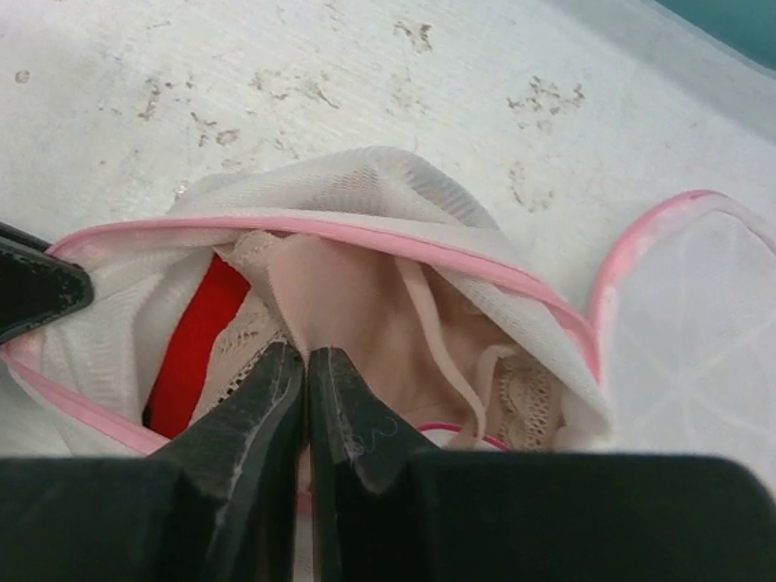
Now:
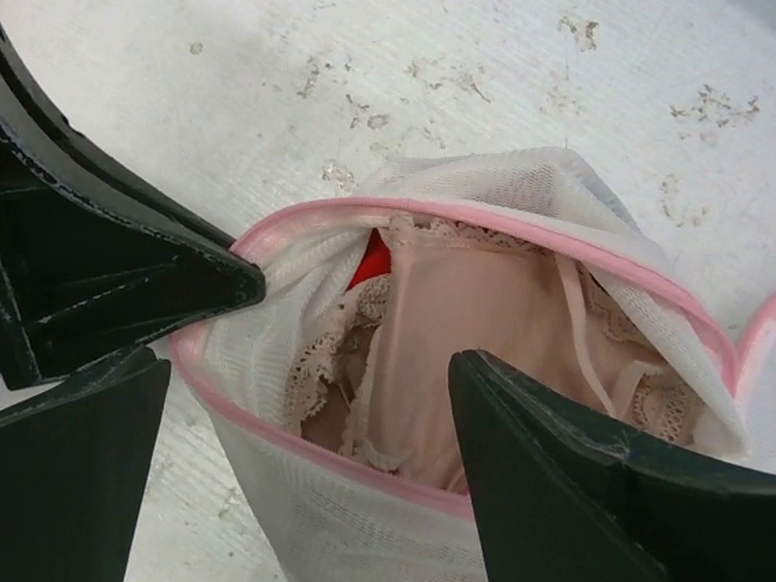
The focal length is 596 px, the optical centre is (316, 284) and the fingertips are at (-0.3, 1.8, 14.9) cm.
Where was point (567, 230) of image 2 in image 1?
[393, 228]
